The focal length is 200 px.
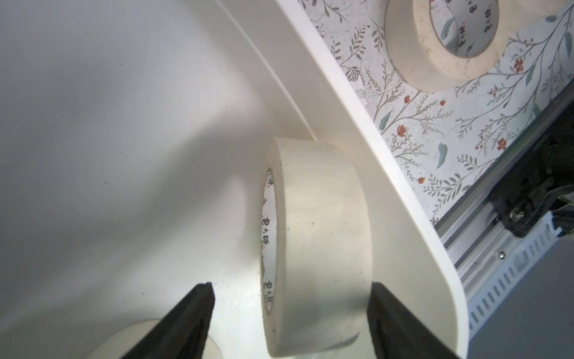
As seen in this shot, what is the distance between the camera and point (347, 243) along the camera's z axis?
81mm

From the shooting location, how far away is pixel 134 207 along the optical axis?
161 millimetres

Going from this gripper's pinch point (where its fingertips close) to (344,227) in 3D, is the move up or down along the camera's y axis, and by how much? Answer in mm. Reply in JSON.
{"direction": "up", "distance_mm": 32}

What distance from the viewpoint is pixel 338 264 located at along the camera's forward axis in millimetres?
79

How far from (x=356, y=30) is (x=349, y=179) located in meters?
0.177

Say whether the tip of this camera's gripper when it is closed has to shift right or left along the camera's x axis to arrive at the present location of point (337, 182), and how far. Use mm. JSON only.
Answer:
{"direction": "right", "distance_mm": 23}

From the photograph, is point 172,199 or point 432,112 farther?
point 432,112

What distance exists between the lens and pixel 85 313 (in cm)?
15.8

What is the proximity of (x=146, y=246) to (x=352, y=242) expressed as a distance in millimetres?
166

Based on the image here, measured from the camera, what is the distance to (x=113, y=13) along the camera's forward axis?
0.497 ft

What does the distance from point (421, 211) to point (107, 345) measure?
0.820ft

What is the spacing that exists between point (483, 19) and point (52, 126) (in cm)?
39.4

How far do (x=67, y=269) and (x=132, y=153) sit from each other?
0.096 meters

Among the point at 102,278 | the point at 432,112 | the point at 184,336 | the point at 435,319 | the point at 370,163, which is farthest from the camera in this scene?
the point at 432,112

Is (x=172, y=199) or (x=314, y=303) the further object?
(x=172, y=199)

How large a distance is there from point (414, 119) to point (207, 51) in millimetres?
212

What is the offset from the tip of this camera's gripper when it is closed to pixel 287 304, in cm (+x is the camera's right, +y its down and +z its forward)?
(0.0, -0.7, -2.0)

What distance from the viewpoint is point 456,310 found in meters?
0.125

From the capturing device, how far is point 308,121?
0.138 metres

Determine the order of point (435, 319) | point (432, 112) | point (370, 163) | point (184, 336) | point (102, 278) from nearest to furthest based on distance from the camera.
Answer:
1. point (184, 336)
2. point (370, 163)
3. point (435, 319)
4. point (102, 278)
5. point (432, 112)

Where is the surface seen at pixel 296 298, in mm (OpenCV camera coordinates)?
(4, 42, 75)

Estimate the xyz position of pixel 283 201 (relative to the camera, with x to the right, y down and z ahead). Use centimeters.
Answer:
(-0.1, 0.8, 8.2)

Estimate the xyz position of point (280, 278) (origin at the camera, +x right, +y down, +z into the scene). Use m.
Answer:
(-0.002, 0.037, 0.080)

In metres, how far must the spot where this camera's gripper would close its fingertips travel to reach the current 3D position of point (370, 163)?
0.078

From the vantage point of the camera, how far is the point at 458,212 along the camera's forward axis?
233 millimetres

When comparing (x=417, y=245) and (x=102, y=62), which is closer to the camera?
(x=417, y=245)

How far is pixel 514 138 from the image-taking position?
0.812ft
